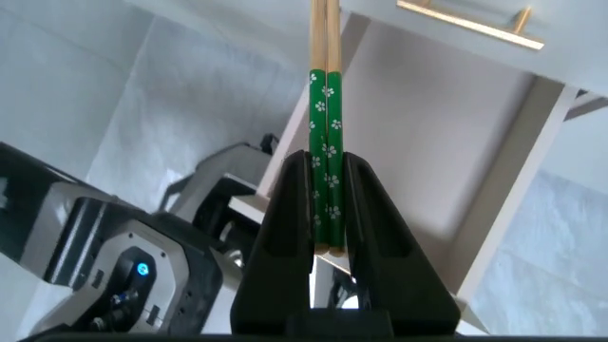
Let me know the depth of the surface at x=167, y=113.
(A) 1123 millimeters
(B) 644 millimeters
A
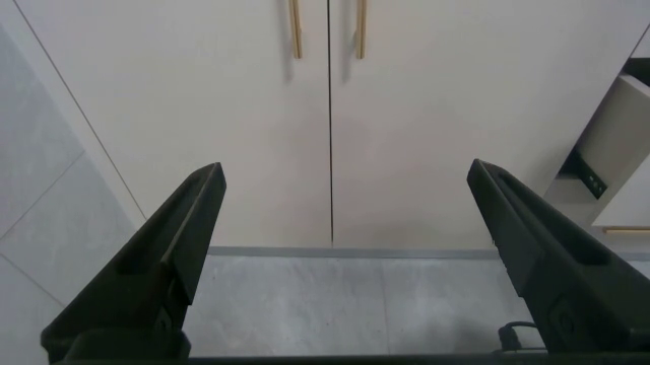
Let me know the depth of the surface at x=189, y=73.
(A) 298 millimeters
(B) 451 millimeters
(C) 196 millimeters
B
